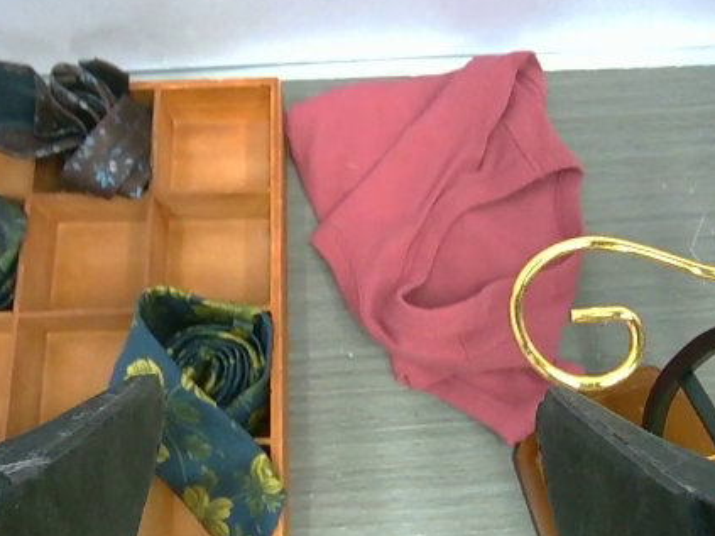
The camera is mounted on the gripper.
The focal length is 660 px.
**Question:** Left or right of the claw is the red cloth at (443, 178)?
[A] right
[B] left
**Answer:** [A]

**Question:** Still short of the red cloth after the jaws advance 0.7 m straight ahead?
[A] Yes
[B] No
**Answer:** [B]

